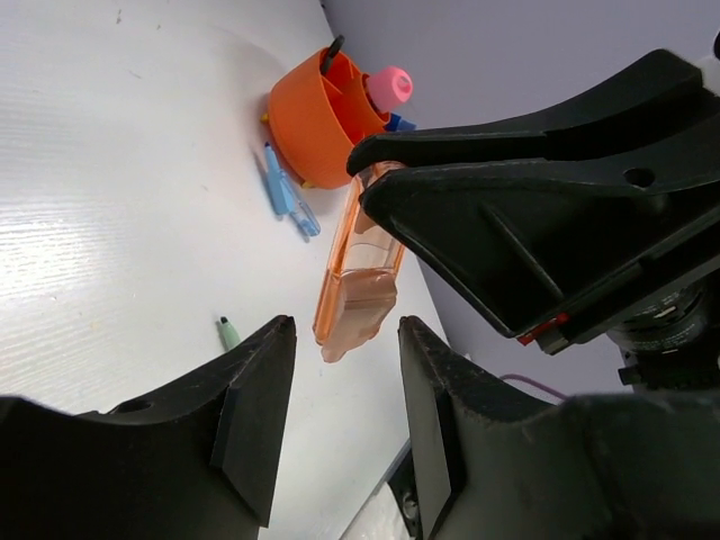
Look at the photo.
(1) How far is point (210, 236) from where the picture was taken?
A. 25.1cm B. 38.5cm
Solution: B
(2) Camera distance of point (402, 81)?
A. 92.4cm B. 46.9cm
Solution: B
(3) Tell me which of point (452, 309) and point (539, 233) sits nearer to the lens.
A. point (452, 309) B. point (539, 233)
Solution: B
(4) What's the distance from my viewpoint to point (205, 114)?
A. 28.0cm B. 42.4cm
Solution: B
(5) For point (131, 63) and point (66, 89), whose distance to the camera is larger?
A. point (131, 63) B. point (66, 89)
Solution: A
